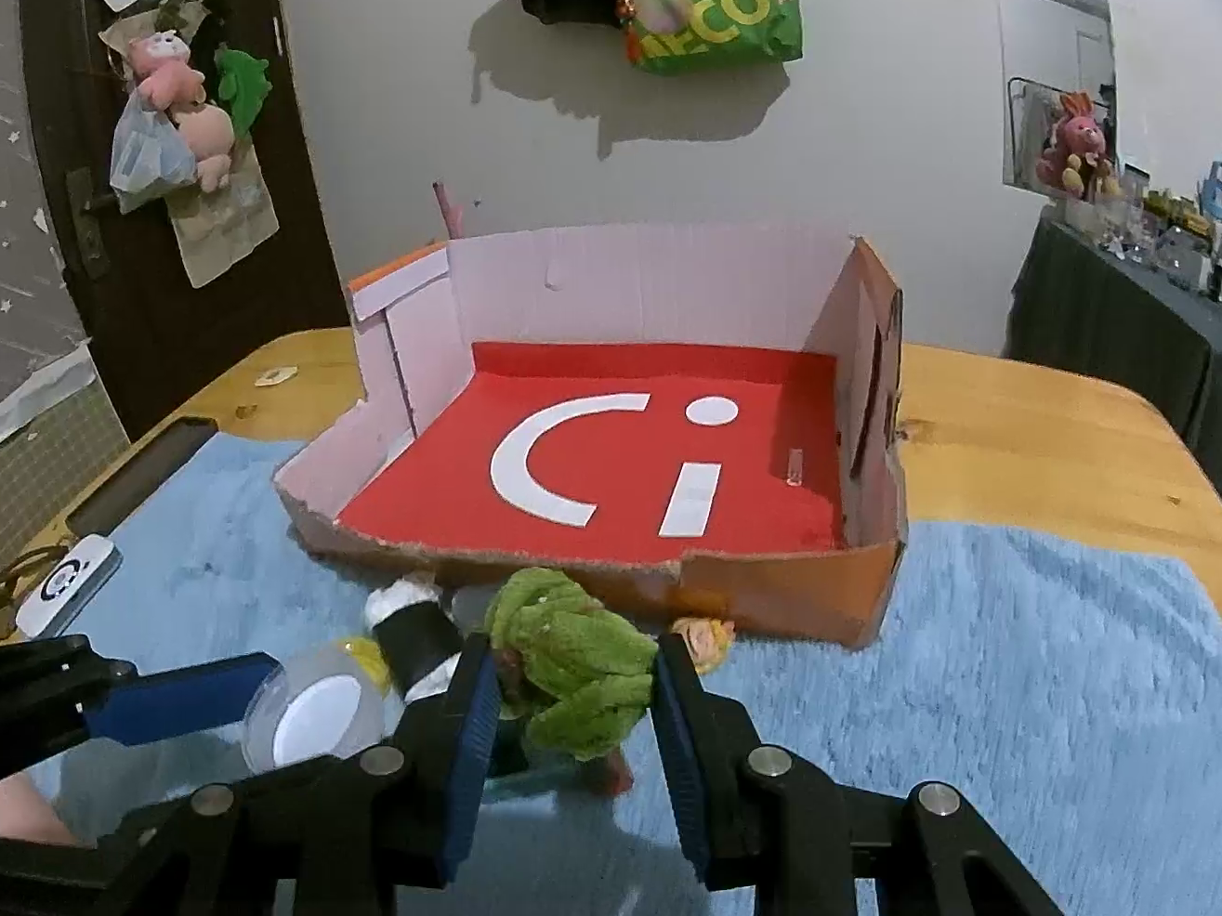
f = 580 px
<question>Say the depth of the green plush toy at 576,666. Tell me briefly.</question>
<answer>The distance from the camera to the green plush toy at 576,666 is 4.2 in.</answer>
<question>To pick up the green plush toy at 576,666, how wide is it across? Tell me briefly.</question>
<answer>For the green plush toy at 576,666, the width is 1.5 in.</answer>
